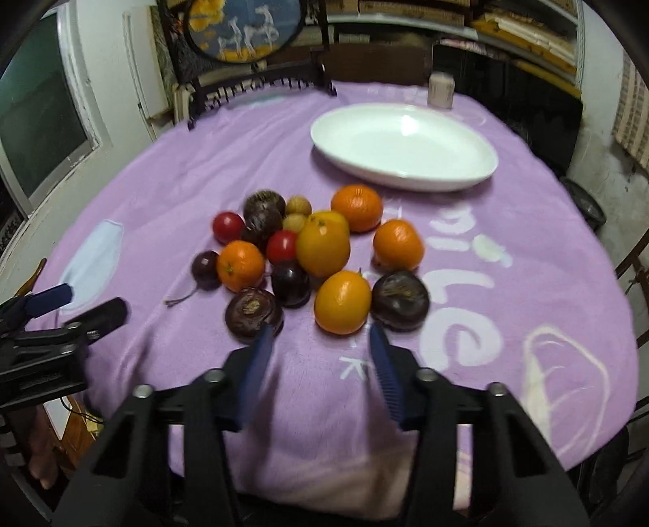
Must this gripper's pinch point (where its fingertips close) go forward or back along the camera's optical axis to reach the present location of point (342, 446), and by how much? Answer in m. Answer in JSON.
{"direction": "back", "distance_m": 0.021}

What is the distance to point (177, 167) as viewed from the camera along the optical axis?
0.342 meters

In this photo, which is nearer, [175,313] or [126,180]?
[175,313]

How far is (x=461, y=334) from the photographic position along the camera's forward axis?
15.1 centimetres

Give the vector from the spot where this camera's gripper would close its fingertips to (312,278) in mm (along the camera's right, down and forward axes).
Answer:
(-8, -26, 57)

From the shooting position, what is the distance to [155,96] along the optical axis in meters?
1.014

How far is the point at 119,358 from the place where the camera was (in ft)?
0.462

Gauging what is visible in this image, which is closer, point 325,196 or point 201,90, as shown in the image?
point 325,196

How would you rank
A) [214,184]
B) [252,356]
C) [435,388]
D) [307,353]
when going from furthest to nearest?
1. [214,184]
2. [307,353]
3. [252,356]
4. [435,388]

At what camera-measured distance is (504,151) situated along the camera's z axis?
12.25 inches

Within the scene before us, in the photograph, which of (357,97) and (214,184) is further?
(357,97)

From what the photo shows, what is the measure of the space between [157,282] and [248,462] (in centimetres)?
17.4

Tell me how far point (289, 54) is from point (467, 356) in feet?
4.747

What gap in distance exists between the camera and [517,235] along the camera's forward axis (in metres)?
0.200

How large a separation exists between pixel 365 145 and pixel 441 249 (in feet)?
0.641

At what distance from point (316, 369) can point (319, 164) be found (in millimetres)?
248

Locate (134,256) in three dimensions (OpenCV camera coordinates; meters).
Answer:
(-0.205, -0.010, 0.218)

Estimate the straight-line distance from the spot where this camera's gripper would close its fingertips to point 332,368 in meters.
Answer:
0.032

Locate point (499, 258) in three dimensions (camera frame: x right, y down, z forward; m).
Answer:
(0.161, -0.006, 0.185)

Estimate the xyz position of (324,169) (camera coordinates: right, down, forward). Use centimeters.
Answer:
(0.3, -11.8, 29.2)

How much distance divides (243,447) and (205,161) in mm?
372

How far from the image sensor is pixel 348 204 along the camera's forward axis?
0.659ft

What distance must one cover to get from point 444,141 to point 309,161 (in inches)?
8.44

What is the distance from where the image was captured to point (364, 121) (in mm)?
356

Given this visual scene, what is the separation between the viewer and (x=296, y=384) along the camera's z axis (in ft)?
0.453

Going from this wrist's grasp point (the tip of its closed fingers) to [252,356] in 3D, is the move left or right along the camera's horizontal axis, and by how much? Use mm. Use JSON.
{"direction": "left", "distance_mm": 28}

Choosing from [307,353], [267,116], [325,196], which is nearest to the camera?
[307,353]
